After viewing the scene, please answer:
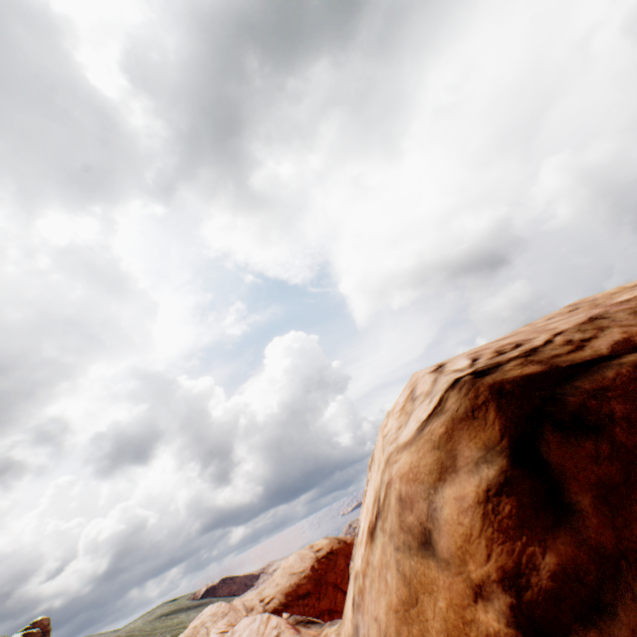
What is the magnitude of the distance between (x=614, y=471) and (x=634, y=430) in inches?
9.7

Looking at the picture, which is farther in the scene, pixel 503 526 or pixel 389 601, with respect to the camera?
pixel 389 601

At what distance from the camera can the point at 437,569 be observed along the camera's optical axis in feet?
6.23

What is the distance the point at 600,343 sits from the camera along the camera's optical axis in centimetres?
239

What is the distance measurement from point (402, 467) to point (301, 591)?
1126 inches

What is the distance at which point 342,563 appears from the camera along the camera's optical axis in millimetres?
25250

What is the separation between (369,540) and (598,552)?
1918 mm

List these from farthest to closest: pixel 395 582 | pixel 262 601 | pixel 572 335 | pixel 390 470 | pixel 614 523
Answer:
pixel 262 601
pixel 572 335
pixel 390 470
pixel 395 582
pixel 614 523

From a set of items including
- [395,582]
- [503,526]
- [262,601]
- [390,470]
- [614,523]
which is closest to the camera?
[614,523]

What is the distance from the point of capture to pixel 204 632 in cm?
2256

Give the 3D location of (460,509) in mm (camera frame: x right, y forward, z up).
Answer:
(839, 1884, -1127)

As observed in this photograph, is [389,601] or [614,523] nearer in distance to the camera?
[614,523]

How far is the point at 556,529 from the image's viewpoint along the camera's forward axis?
5.04ft

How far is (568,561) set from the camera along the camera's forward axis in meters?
1.45

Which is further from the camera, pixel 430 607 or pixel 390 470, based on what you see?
pixel 390 470

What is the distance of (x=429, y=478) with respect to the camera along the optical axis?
2.12 meters

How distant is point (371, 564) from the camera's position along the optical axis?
106 inches

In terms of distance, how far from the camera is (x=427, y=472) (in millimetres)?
2152

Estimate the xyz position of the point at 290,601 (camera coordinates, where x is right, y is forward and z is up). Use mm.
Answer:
(-2050, 23016, -20462)

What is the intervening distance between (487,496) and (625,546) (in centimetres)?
56

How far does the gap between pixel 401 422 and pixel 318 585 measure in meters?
28.3

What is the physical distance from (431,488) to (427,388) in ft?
3.54

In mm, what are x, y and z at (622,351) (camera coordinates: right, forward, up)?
(2032, 2129, -223)
